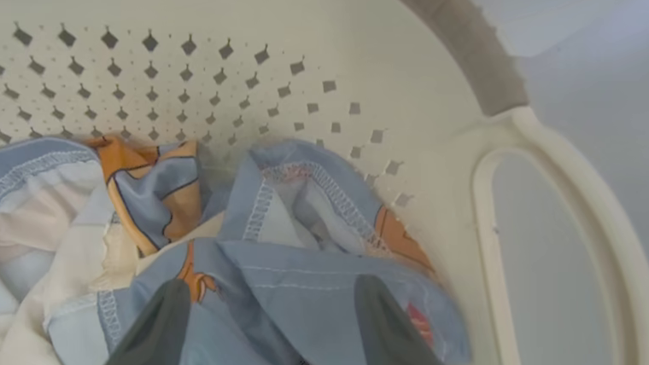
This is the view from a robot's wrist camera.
Say how far the point at column 257, row 45 is from the blue clothes at column 284, row 344. A rough figure will do.
4 inches
Could you estimate how far the blue clothes at column 284, row 344 is from the camera? A rough figure will do.
5 inches
How far is the point at column 73, row 308 from where the picture was taken? A rough figure will do.
7 inches
Camera-to-point at column 466, row 256 range? A rough figure will do.
5 inches
